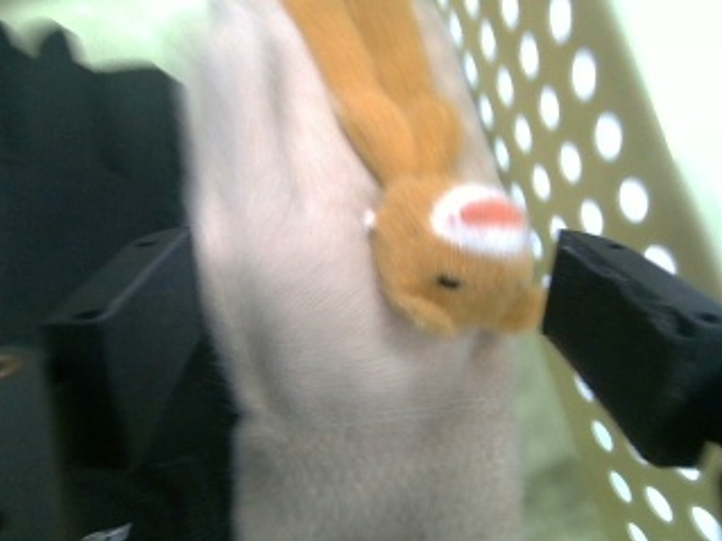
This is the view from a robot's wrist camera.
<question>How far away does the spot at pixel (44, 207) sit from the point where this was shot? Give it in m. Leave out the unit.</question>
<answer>0.133</answer>
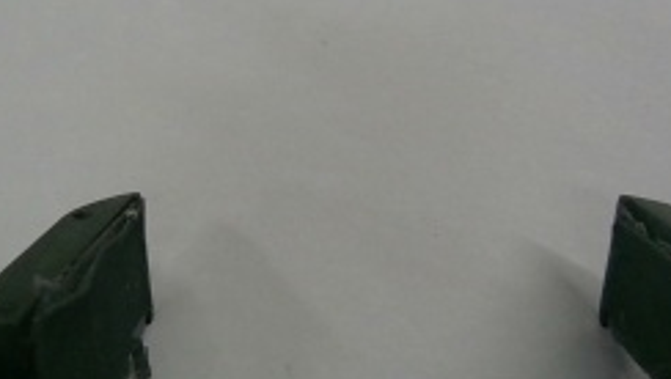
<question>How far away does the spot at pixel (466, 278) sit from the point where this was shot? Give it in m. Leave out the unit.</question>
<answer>0.110</answer>
